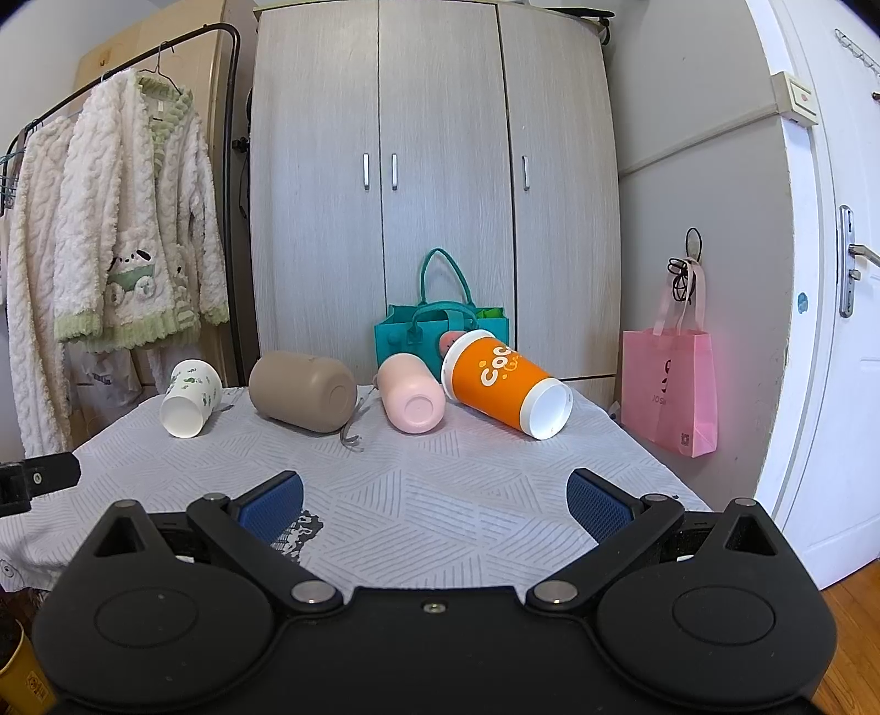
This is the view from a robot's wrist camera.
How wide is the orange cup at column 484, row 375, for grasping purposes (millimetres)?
67 mm

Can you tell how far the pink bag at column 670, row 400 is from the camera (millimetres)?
800 mm

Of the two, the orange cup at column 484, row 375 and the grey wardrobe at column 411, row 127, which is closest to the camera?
the orange cup

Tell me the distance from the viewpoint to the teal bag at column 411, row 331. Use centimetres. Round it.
86 cm

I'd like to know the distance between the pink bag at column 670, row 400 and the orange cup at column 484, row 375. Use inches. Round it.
24 in

